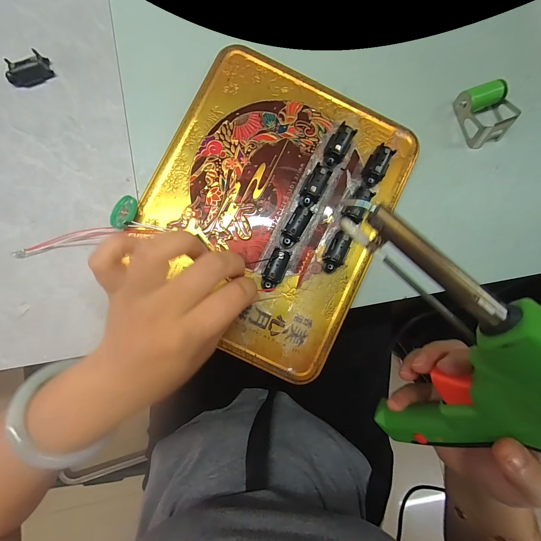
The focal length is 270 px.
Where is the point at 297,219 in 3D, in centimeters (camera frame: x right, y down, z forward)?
(2.2, -4.0, 21.3)

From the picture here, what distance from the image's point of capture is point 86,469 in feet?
2.296

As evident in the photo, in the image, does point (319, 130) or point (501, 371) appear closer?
point (501, 371)

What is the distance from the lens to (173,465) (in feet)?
1.061

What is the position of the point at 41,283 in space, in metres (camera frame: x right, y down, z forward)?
(-0.190, 0.011, 0.224)

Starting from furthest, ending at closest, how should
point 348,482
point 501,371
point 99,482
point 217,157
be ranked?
point 99,482 → point 348,482 → point 217,157 → point 501,371

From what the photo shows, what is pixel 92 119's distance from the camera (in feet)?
0.765

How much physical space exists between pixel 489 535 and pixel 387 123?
341mm

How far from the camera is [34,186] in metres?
0.228

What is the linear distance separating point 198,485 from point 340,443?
0.578ft

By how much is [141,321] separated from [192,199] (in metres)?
0.118

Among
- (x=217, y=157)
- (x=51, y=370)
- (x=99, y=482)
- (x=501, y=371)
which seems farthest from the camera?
(x=99, y=482)

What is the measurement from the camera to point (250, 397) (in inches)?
15.49

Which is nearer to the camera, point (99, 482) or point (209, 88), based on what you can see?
point (209, 88)

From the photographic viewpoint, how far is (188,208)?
22.0 centimetres

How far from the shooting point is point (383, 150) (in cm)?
22.0

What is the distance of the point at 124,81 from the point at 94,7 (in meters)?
0.070

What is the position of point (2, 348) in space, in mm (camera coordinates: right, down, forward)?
(-217, 63, 219)

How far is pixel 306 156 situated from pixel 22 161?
0.788 feet

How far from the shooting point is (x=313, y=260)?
0.732 feet

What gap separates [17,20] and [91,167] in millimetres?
141

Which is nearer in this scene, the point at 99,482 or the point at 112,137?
the point at 112,137

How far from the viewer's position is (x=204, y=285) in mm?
143
